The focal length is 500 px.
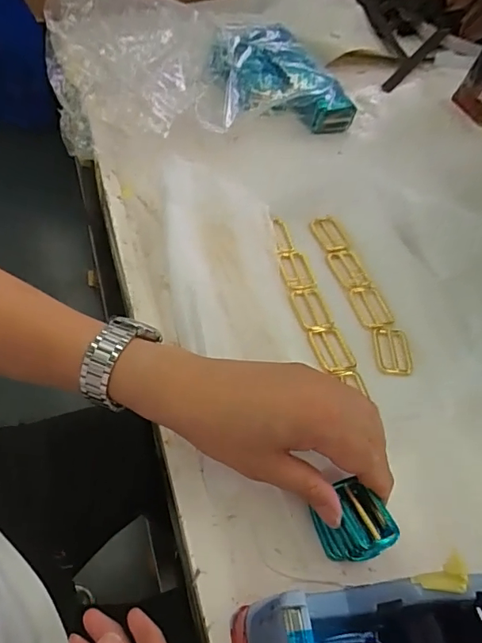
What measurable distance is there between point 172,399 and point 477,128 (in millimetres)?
629

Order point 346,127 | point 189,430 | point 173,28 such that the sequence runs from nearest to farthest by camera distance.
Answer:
1. point 189,430
2. point 173,28
3. point 346,127

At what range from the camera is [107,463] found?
588 millimetres

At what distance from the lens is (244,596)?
314 millimetres

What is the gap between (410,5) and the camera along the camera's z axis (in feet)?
3.01

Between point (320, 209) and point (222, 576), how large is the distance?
0.41 meters

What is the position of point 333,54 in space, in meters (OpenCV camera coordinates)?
(0.118, -0.359, 0.827)

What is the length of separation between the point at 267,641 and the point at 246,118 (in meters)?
0.60

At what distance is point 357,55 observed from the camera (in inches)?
33.00

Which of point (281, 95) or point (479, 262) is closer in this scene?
point (479, 262)

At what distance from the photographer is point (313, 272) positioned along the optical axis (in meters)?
0.55

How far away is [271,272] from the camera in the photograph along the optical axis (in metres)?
0.53

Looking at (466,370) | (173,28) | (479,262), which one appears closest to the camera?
(466,370)

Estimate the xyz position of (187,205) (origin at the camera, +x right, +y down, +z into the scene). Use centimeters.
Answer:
(-5.7, -11.0, 53.1)

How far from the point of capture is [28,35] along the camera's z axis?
5.906ft

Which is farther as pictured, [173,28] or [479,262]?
[173,28]

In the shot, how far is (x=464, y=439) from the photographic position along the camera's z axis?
16.52 inches

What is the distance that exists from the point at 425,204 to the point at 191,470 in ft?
1.20

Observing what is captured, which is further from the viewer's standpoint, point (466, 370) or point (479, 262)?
point (479, 262)

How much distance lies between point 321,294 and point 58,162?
1819 millimetres

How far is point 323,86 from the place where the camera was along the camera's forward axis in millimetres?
719

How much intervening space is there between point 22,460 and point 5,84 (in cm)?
176.6

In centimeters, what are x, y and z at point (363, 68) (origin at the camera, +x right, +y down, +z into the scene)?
(16.0, -33.9, 82.9)
